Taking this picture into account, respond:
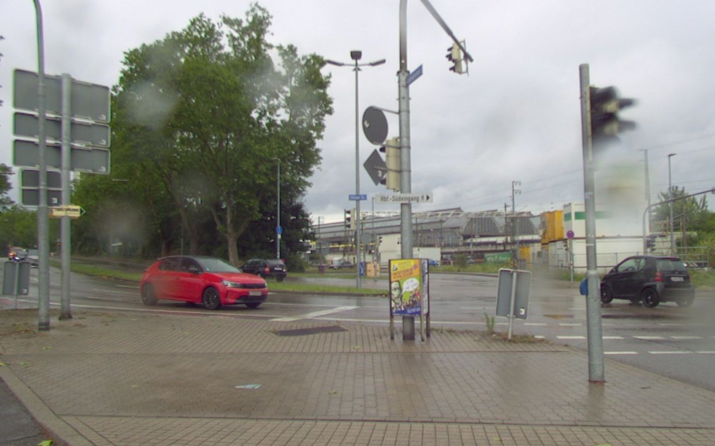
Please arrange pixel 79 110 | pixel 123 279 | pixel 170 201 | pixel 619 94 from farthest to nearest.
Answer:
pixel 170 201, pixel 123 279, pixel 79 110, pixel 619 94

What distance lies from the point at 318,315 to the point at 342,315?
50 cm

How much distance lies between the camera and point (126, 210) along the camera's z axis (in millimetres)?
69314

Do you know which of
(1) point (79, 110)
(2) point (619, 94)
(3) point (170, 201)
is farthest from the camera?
(3) point (170, 201)

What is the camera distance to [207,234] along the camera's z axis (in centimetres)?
5474

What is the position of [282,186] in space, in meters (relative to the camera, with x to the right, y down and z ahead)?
(-6.40, -3.05, 50.11)

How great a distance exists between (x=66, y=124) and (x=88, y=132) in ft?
1.88

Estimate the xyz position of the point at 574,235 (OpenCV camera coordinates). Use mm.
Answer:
(15374, 898, 39429)

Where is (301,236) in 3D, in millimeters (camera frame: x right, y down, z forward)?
(-4944, 1214, 51337)

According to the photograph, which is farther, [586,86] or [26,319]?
[26,319]

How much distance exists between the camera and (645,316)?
39.4ft

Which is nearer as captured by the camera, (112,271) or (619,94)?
(619,94)

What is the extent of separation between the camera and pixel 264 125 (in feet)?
163

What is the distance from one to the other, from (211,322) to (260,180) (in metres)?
34.3

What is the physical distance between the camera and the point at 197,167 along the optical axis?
163 feet

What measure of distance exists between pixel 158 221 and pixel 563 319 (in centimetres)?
5985

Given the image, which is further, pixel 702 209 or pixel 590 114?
pixel 702 209

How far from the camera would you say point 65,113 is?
11623 millimetres

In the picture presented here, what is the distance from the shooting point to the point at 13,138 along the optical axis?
1124 cm

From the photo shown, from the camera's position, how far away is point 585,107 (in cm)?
618

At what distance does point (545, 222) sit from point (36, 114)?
157 ft

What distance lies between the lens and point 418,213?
49198 mm

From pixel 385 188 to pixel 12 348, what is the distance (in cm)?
563
